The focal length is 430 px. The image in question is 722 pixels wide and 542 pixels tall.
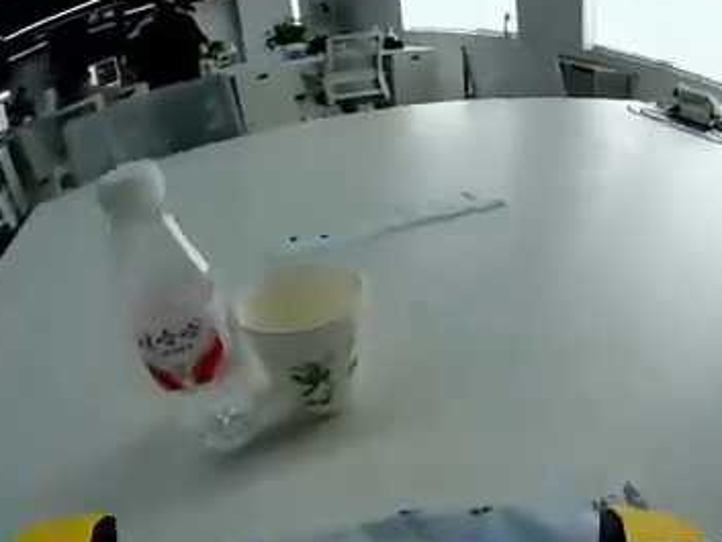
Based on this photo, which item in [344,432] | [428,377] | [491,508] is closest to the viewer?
[491,508]

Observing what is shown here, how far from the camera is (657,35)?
1783mm

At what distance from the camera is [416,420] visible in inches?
10.16

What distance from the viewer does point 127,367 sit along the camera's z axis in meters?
0.316

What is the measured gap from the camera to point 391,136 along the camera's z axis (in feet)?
2.626

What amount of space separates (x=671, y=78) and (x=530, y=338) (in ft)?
8.085

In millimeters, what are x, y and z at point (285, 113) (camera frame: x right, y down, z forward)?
(-543, -1161, 2986)

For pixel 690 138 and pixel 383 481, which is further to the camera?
pixel 690 138

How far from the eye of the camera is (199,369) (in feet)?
0.670

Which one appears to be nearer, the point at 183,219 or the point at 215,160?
the point at 183,219

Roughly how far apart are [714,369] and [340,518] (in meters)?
0.316

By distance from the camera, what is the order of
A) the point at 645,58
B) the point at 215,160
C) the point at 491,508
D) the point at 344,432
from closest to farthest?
the point at 491,508
the point at 344,432
the point at 215,160
the point at 645,58

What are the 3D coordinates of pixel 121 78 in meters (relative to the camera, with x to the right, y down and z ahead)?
(-1.718, -1.467, 2.592)

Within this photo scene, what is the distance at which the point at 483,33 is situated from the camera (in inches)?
121.25

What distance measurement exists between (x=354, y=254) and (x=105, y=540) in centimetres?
37.0

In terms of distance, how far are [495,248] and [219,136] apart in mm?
804

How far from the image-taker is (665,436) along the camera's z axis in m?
0.220

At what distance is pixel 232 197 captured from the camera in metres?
0.598

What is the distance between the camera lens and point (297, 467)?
0.767 ft

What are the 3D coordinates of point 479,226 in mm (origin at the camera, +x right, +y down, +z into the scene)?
(132, -52, 470)

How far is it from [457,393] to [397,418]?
44 mm

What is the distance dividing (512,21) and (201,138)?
282.8 cm

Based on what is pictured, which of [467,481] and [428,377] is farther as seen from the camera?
[428,377]
